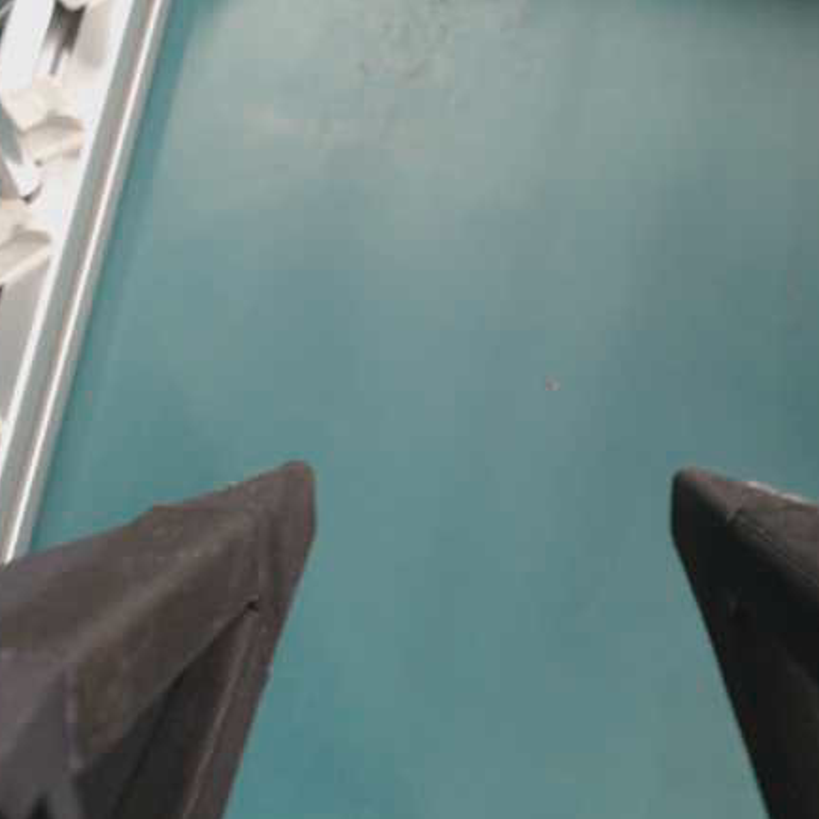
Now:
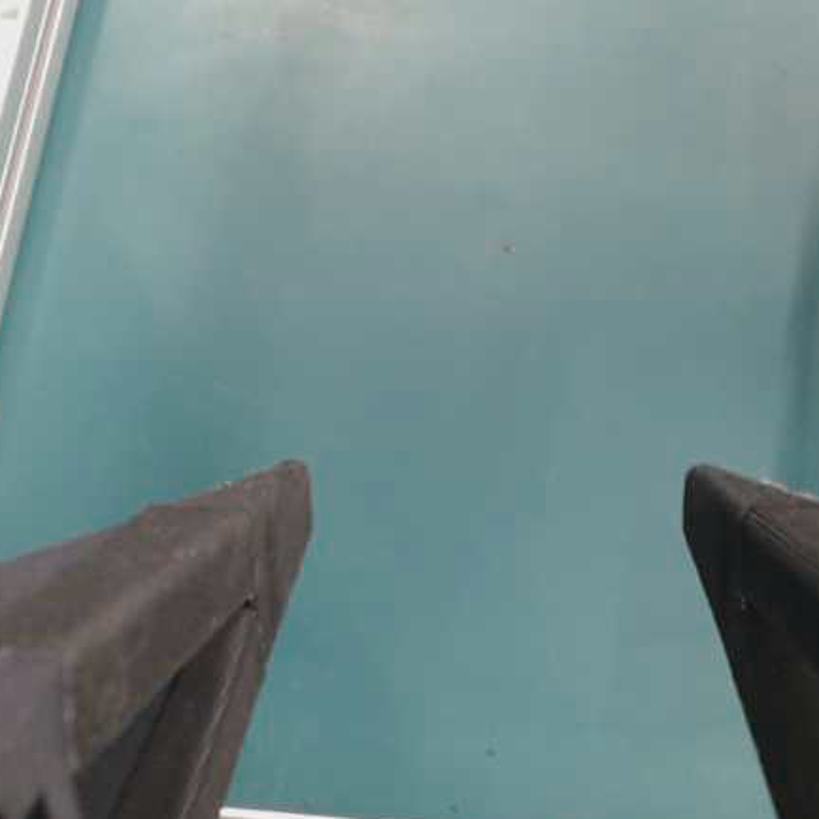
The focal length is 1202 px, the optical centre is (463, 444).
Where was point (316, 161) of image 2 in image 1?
[365, 297]
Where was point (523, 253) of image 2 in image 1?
[567, 392]
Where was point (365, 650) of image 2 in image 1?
[406, 793]
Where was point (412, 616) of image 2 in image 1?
[454, 759]
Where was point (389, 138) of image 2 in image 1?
[437, 276]
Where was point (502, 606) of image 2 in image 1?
[544, 751]
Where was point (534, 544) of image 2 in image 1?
[577, 687]
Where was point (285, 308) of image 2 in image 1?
[333, 443]
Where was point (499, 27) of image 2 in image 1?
[545, 167]
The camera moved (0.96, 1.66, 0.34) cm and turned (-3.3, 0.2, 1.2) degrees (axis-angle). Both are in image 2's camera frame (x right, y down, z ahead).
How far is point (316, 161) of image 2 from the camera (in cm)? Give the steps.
Match in image 1: (365, 297)
Lens distortion: small
Without the rotation = (365, 297) rotated by (3.3, -0.2, -1.2) degrees = (356, 228)
Disparity in y = 228 - 161 = 67 px
Pixels from centre = 228 - 444 = -216 px
Depth = (focal length * move down - pixels from centre * move ahead) / disparity = (1202 * 1.66 - (-216) * 0.34) / 67 = (1995.32 - (-73.44)) / 67 = 2068.76 / 67 = 30.9 cm
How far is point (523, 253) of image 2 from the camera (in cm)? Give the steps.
Match in image 1: (567, 392)
Lens distortion: small
Without the rotation = (567, 392) rotated by (3.3, -0.2, -1.2) degrees = (561, 320)
Disparity in y = 320 - 253 = 67 px
Pixels from centre = 320 - 444 = -124 px
Depth = (focal length * move down - pixels from centre * move ahead) / disparity = (1202 * 1.66 - (-124) * 0.34) / 67 = (1995.32 - (-42.16)) / 67 = 2037.48 / 67 = 30.4 cm
